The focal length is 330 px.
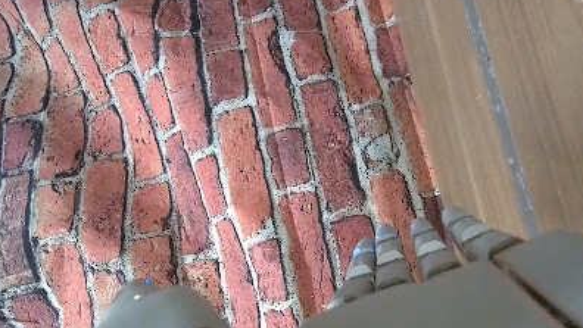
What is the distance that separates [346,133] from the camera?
50.4 centimetres

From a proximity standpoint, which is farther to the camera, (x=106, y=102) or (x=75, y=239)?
(x=106, y=102)

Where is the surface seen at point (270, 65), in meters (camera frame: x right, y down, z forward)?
(-0.029, -0.143, 0.558)

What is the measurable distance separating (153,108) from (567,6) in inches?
23.10

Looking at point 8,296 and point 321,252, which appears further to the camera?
point 8,296

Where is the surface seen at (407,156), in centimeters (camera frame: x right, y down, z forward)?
(18.2, -1.0, 49.3)

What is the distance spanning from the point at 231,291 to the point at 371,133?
1.035ft

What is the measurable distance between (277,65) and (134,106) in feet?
0.884

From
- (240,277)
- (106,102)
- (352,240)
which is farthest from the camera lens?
(106,102)

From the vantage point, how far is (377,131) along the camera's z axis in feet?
1.641

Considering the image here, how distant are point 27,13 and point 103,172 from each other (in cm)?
34.3

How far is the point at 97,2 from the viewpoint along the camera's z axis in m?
0.673

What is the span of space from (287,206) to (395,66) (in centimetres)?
28.1

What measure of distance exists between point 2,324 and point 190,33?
0.517m

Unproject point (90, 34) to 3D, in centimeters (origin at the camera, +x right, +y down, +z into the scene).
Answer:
(-34.6, -20.4, 66.7)

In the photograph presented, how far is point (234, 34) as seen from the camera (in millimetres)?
591

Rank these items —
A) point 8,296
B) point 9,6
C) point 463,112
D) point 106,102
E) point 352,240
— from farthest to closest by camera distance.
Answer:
point 9,6
point 106,102
point 8,296
point 352,240
point 463,112

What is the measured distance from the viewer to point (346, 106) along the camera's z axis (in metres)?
0.518

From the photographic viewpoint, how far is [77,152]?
63.8 cm

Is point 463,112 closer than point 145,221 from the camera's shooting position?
Yes

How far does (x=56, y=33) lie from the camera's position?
70.7 centimetres

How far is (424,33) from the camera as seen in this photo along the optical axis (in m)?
0.393

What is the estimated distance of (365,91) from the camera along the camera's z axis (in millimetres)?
527
